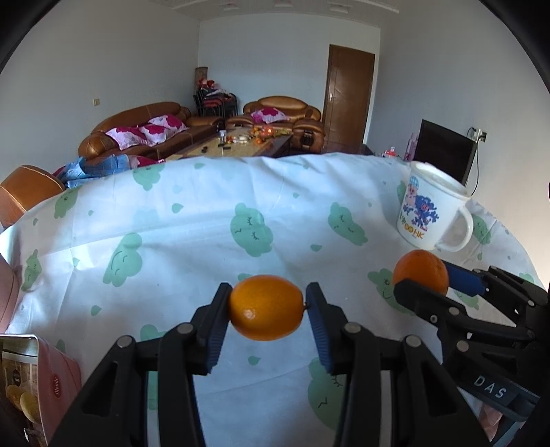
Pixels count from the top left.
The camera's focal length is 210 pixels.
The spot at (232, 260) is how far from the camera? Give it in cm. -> It's about 20.1 cm away.
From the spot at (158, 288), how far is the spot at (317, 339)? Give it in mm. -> About 146 mm apart.
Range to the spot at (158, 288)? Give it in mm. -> Roughly 166 mm from the viewpoint.
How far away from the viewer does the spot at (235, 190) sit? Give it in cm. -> I'd say 23.9 cm.
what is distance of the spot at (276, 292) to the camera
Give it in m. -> That's 0.099 m.
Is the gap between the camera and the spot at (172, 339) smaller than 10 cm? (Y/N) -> Y
